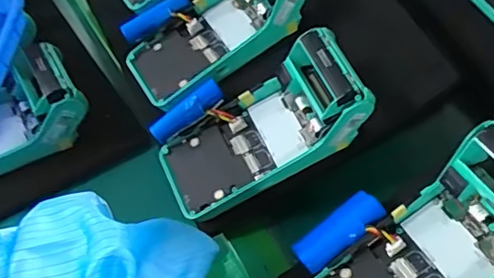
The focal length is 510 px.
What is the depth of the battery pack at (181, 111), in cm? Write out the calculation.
Endpoints: (154, 139), (219, 86)
Physical span ≈ 6.8 cm
Span in the image = √((219 − 154)² + (139 − 86)²) = 84 px
Depth = focal length × physical span / span in the image = 510 × 6.8 / 84 = 41.3 cm
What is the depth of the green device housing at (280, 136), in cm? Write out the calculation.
Endpoints: (180, 208), (354, 68)
Physical span ≈ 17.7 cm
Span in the image = √((354 − 180)² + (208 − 68)²) = 223 px
Depth = focal length × physical span / span in the image = 510 × 17.7 / 223 = 40.5 cm
